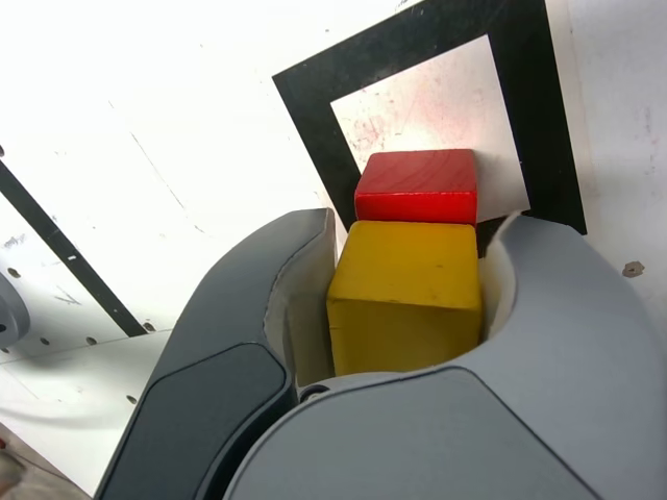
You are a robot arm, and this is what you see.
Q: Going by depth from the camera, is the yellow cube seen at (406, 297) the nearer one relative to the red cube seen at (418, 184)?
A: yes
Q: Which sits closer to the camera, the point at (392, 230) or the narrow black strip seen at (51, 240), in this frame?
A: point at (392, 230)
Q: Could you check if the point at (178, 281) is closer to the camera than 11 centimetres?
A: no
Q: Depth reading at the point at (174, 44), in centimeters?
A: 16.5
